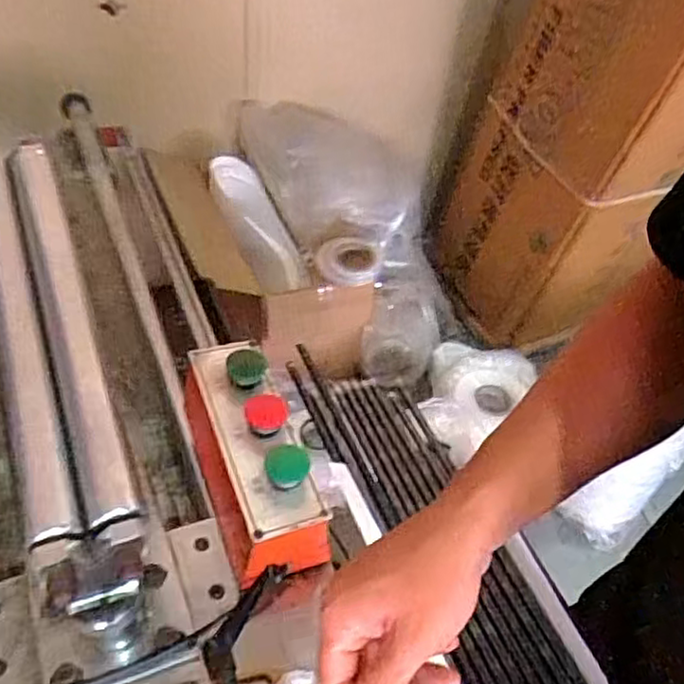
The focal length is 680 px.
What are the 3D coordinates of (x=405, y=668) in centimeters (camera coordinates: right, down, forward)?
(3.4, 17.7, 36.2)

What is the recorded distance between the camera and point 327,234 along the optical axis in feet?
5.830

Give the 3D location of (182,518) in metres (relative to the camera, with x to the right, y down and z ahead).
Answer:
(-0.179, 0.200, 0.771)

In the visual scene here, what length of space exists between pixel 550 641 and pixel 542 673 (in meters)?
0.028

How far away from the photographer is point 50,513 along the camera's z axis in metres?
0.500

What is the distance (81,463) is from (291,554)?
0.202m

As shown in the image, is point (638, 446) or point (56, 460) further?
point (56, 460)

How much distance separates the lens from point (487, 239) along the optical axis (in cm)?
191.9

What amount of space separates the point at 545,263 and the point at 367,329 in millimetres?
512

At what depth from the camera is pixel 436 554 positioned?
371 mm

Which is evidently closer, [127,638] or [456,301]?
[127,638]

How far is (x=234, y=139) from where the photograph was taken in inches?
77.20

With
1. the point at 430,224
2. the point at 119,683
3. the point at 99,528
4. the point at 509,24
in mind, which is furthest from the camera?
the point at 430,224

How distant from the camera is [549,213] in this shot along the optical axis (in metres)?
1.744

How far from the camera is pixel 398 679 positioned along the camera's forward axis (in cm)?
36.2

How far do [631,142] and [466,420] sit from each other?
695mm

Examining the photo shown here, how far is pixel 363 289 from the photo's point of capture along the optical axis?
169.1 cm

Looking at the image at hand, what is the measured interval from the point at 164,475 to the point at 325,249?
38.99 inches

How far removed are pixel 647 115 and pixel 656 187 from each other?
0.316m

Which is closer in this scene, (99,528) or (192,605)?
(99,528)

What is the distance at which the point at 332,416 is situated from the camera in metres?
0.768

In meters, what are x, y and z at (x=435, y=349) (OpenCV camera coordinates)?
(0.272, 0.022, 1.979)

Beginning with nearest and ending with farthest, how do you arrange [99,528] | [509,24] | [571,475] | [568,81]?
1. [571,475]
2. [99,528]
3. [568,81]
4. [509,24]
